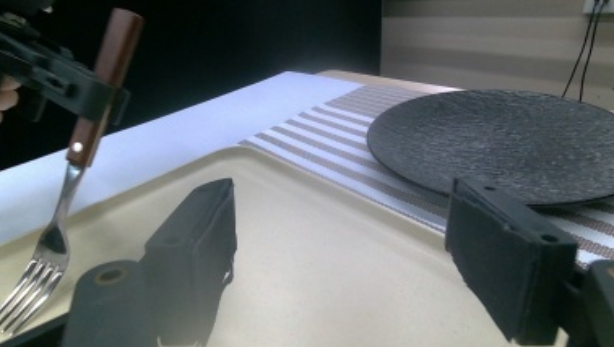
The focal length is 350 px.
Prompt: Can you tell how far the tines at 23,297 is from the camera?
Response: Approximately 213 mm

Prompt: In this picture, how far from the camera is pixel 363,162?
Response: Approximately 322 mm

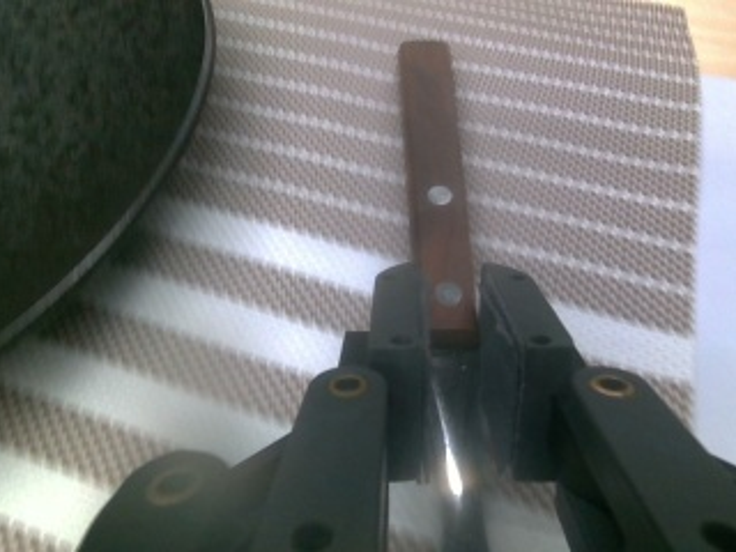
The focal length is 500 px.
Prompt: Can you tell how far the striped woven placemat at 562,127 is from the camera?
Response: Approximately 138 mm

Prompt: In this picture, how far from the camera is the knife at 435,208?
Response: Approximately 104 mm

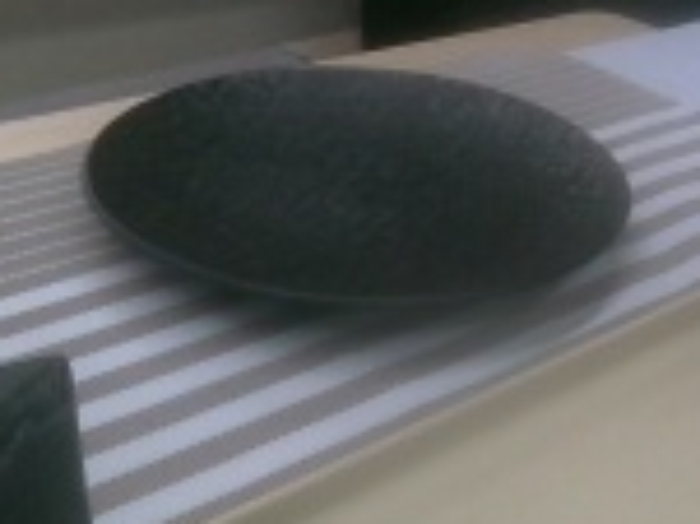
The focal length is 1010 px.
Prompt: Can you tell how far the plate at 359,192 is from the camera?
Response: Approximately 406 mm

Prompt: In this picture, how far from the camera is pixel 312,521?
Response: Approximately 253 mm

